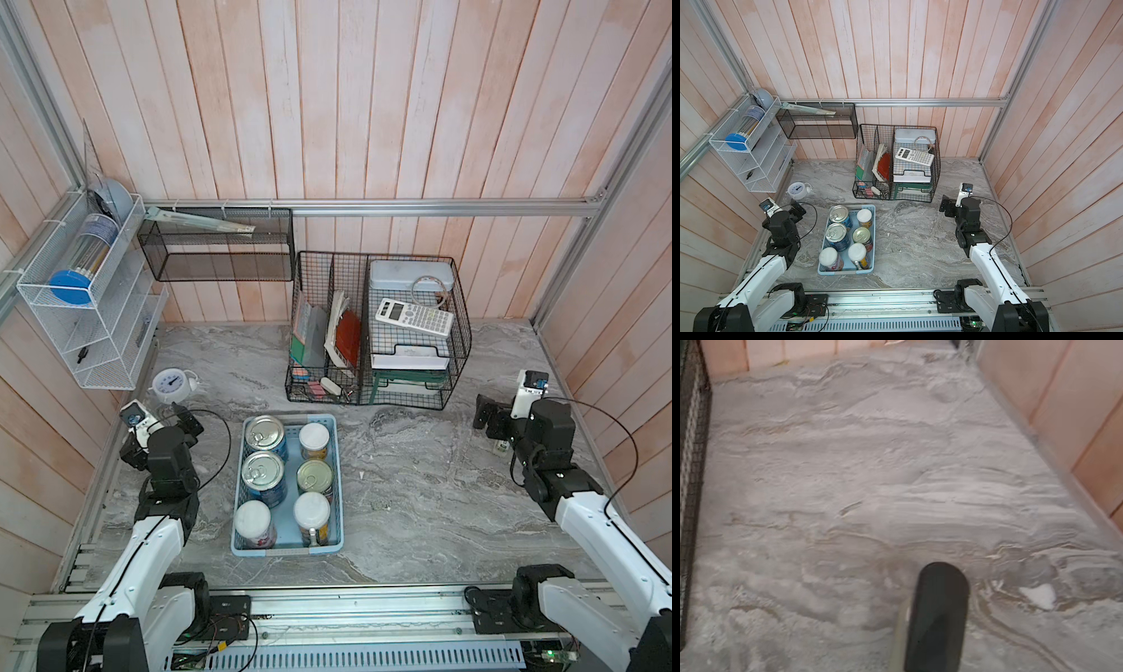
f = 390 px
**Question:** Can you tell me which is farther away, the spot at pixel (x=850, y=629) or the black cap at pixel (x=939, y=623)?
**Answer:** The spot at pixel (x=850, y=629).

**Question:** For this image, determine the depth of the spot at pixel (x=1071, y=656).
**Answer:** 12.2 in.

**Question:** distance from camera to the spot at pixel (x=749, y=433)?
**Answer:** 15.4 in.

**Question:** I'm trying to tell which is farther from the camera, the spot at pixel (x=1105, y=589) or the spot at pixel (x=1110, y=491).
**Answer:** The spot at pixel (x=1110, y=491).

